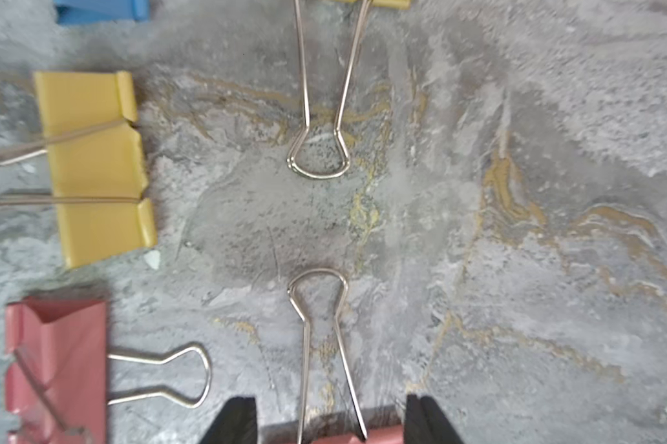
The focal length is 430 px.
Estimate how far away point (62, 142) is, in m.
0.120
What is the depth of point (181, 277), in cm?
14.5
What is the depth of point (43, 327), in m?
0.121
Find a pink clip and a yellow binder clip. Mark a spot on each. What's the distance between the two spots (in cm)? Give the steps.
Pink clip: at (55, 332), depth ≈ 12.3 cm
Yellow binder clip: at (90, 146), depth ≈ 12.5 cm
Offset in the image plane ≈ 5.0 cm
Depth offset = 12.5 - 12.3 = 0.2 cm
Total distance = sqrt(offset in the image plane^2 + depth offset^2) = sqrt(5.0^2 + 0.2^2) = 5.0 cm
